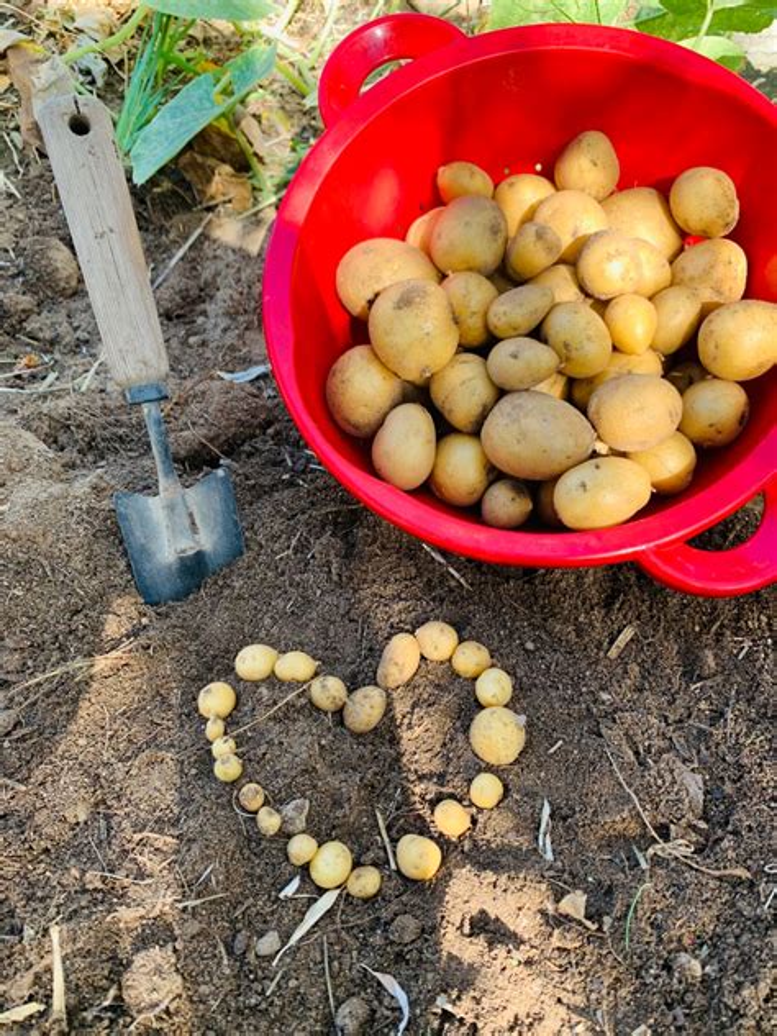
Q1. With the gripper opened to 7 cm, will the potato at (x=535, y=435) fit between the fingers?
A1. yep

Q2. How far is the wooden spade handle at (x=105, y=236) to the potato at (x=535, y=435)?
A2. They're about 25 cm apart.

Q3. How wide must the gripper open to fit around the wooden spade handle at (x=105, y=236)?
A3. My estimate is 3 cm.

